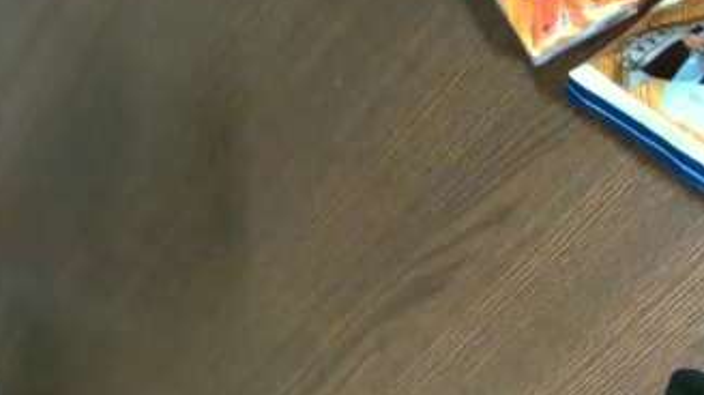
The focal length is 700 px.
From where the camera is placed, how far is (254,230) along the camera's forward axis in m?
0.403

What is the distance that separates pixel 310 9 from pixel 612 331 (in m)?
0.229

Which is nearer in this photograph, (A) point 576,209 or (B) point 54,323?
(A) point 576,209

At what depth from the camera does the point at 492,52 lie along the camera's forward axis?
35.2 centimetres

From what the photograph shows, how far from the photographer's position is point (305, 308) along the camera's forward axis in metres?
0.392

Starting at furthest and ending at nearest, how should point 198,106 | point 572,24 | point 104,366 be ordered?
point 104,366, point 198,106, point 572,24

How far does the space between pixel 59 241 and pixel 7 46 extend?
0.145 meters

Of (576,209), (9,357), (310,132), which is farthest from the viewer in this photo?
(9,357)

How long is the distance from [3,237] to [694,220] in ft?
1.401

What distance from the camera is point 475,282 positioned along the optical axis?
1.172 feet

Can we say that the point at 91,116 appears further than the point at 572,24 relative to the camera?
Yes

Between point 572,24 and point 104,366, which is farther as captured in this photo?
point 104,366

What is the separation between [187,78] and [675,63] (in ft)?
0.879

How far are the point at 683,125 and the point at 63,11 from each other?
0.384 m

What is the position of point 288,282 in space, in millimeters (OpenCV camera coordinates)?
(-36, 47, 395)

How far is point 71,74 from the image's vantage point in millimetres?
453

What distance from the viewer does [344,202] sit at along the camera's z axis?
382 millimetres

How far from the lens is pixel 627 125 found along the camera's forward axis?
306 mm

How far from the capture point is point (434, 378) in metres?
0.366

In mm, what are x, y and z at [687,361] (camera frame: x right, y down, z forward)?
(150, 73, 324)

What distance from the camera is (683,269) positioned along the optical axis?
1.061 feet

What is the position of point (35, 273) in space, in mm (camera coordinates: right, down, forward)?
(-214, 51, 466)

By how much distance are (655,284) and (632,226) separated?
0.092ft
